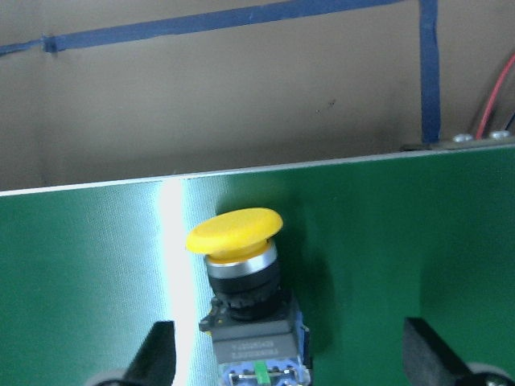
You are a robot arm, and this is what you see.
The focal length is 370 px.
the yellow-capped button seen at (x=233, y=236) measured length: 0.039m
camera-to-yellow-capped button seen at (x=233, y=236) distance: 0.140m
